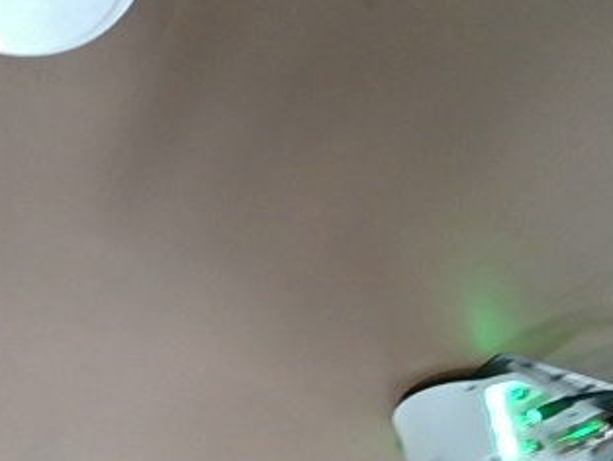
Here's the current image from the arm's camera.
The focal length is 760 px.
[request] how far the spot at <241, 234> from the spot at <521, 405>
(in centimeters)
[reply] 33.9 cm
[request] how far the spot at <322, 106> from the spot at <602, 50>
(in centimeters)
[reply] 17.8 cm
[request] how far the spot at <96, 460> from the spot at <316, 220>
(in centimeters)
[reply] 52.0 cm
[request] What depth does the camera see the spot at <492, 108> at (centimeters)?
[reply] 55.1 cm
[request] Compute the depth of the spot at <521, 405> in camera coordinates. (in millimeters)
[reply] 764 mm
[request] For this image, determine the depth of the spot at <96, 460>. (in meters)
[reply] 0.941 m
